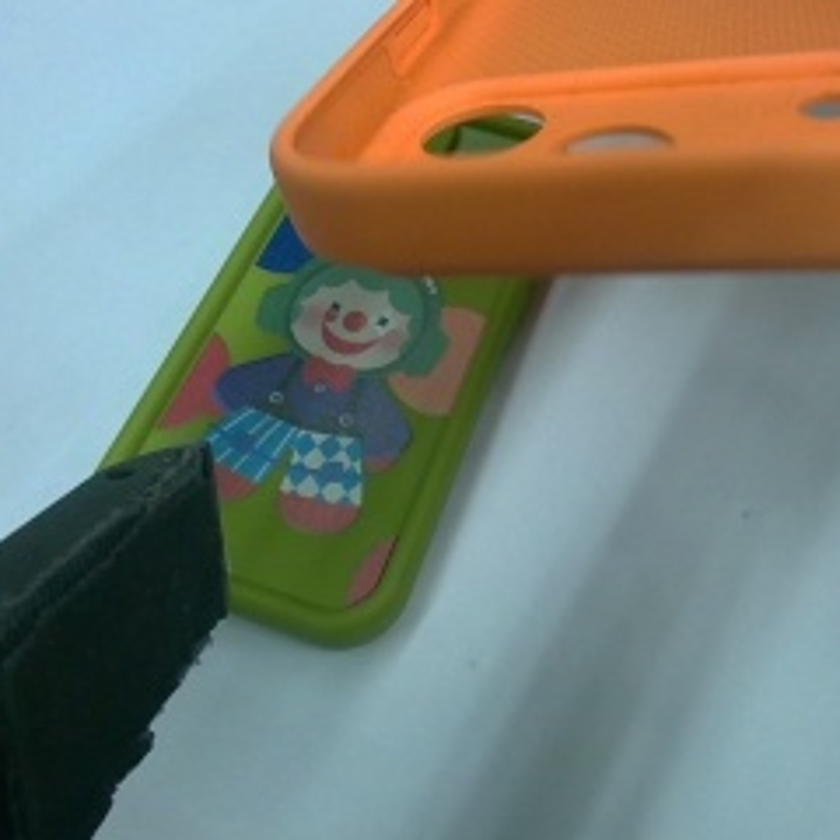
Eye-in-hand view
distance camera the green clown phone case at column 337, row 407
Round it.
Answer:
Around 18 cm.
